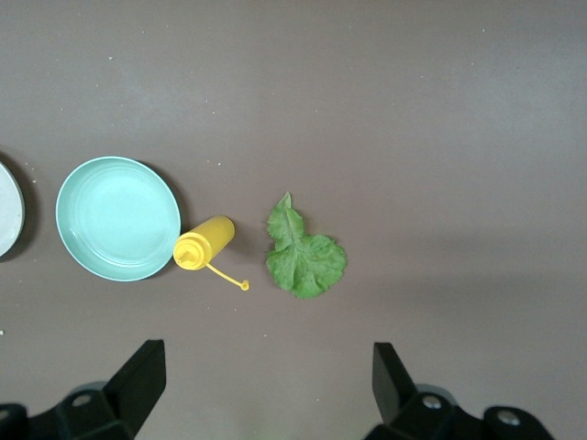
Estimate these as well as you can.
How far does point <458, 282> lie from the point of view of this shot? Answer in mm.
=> 567 mm
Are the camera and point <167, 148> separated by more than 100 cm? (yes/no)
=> no
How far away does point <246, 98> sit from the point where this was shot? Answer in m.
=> 0.528 m
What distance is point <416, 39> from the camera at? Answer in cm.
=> 50.2 cm
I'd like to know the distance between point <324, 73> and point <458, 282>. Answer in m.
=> 0.386 m
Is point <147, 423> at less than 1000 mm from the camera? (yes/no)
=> yes
